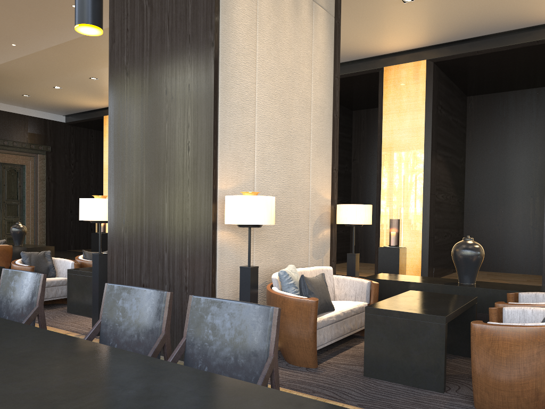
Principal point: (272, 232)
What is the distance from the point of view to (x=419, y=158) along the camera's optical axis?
893 centimetres

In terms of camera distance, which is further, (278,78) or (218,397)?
(278,78)

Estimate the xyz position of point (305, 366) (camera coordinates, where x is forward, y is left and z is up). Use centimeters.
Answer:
(366, -25, -104)

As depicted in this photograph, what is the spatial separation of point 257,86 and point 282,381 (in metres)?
2.43

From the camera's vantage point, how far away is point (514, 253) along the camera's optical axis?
10.7m

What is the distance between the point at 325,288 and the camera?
4.10 metres

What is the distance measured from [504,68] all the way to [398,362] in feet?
26.1

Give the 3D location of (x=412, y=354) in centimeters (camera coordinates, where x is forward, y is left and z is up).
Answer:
(327, -97, -85)

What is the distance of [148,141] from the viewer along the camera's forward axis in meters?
3.97

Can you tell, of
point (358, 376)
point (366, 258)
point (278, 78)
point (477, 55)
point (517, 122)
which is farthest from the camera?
point (366, 258)

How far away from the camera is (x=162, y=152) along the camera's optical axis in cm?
388

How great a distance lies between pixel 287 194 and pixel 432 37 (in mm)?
5583

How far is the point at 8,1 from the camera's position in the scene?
22.0 ft

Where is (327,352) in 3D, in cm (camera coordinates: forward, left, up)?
(409, -48, -104)

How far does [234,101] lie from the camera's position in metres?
3.81

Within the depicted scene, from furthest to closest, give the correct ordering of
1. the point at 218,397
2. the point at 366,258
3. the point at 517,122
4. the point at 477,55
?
the point at 366,258 > the point at 517,122 > the point at 477,55 > the point at 218,397

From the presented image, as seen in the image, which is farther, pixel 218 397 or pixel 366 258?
pixel 366 258

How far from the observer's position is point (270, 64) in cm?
420

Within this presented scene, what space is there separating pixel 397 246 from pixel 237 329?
7214 mm

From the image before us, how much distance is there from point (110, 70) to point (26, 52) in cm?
585

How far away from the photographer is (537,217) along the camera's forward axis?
10.4 meters

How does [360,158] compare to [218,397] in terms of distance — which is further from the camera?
[360,158]

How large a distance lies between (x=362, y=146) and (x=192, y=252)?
982 cm
